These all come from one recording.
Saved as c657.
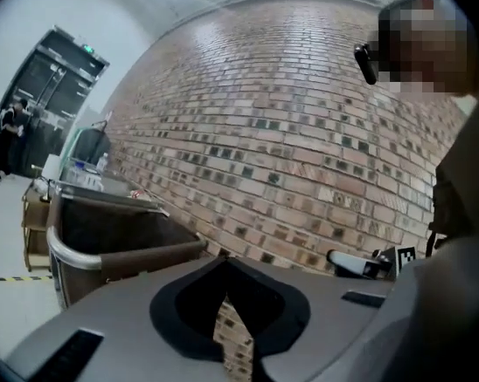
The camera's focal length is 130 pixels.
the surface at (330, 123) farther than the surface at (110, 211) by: 15.5 centimeters
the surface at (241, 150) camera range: 57.6 centimeters
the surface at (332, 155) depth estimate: 45.8 centimeters
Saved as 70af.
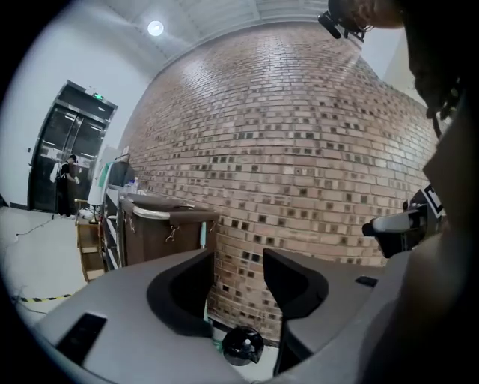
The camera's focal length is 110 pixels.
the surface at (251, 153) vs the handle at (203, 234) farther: the surface at (251, 153)
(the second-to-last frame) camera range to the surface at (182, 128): 72.3 centimeters
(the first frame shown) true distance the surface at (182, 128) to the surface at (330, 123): 79.2 centimeters
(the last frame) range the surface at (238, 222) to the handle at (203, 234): 28.0 centimeters
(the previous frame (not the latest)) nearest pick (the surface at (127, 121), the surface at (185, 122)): the surface at (185, 122)
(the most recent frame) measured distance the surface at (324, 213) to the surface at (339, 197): 12.6 centimeters
